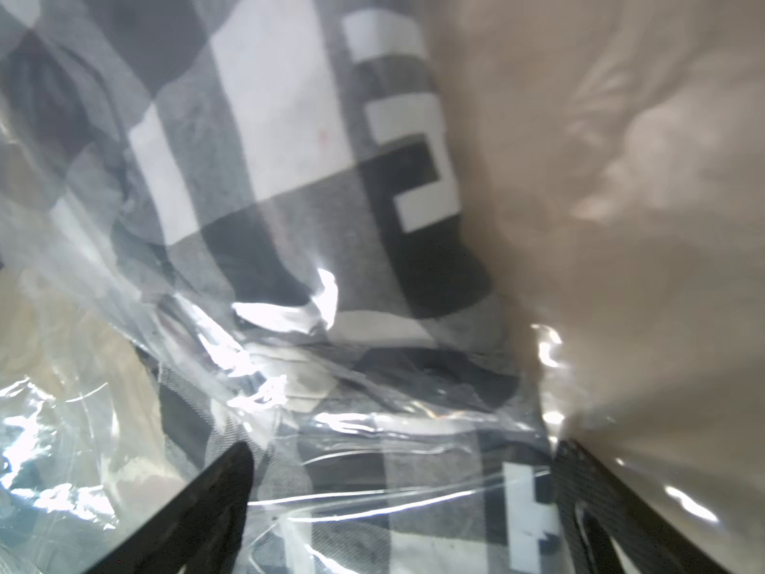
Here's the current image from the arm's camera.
To line the gripper up with the checked shirt at (271, 125), it should move 2.8 centimeters left and 8.6 centimeters up.
Depth-wise, along the approach, the checked shirt at (271, 125) lies in front of the fingers by 1.0 centimeters.
